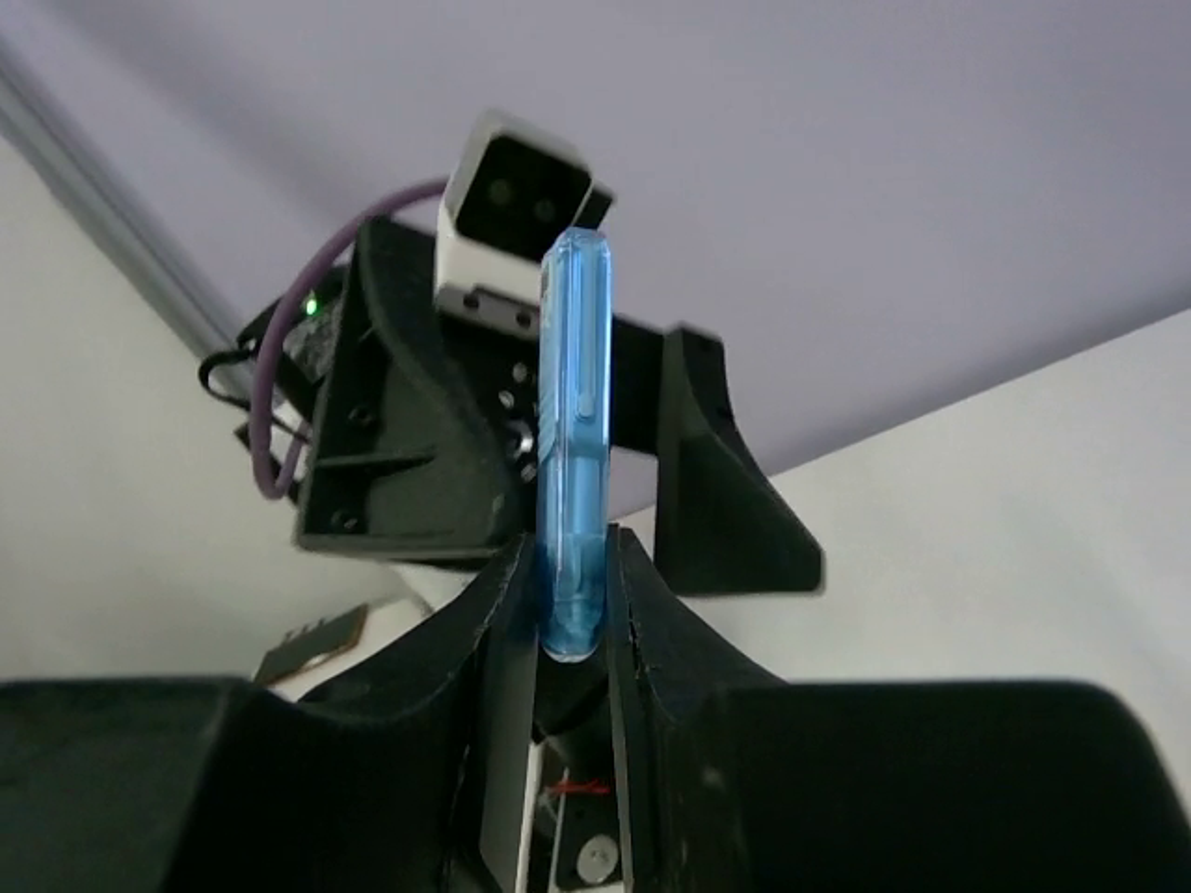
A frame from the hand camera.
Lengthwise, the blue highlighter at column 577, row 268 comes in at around 8.5 cm.
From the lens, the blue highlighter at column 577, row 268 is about 14.7 cm away.
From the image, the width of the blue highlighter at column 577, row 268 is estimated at 1.4 cm.
